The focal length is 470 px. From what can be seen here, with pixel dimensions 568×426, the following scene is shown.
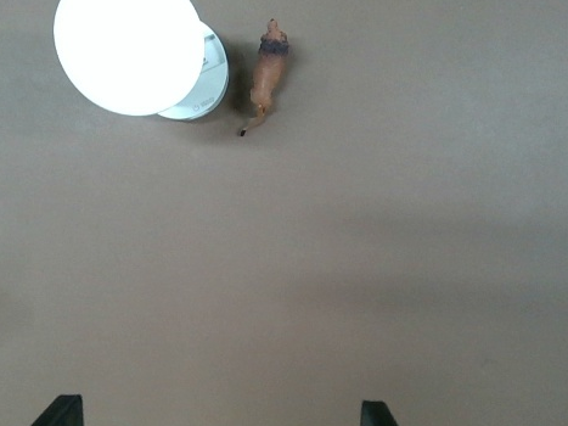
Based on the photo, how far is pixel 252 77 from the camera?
1.969 feet

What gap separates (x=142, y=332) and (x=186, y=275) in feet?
0.341

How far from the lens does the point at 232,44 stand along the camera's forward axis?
59.3 centimetres

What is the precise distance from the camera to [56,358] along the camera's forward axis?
0.630 meters

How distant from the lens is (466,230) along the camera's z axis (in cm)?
64.6

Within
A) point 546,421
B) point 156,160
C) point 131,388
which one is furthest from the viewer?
point 546,421

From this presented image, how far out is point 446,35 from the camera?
61.0 centimetres

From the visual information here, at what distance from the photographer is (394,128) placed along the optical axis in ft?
2.035

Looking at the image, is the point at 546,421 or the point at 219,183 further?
the point at 546,421

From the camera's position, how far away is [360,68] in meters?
0.608

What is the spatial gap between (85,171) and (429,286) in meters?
0.485

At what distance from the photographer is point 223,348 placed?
64.4cm

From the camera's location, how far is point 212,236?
0.621m

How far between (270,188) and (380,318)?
23.6cm

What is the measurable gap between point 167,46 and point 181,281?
0.336m

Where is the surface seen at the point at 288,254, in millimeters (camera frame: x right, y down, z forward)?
(6, 57, 632)

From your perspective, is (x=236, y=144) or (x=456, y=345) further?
(x=456, y=345)

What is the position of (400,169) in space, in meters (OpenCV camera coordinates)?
(0.150, -0.055, 0.628)

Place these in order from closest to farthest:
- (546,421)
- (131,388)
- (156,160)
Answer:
(156,160), (131,388), (546,421)

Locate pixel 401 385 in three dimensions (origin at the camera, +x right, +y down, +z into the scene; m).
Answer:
(0.169, 0.248, 0.671)

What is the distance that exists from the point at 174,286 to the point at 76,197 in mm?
174

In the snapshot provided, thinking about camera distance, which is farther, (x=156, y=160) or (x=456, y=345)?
(x=456, y=345)

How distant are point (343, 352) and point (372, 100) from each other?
0.341m
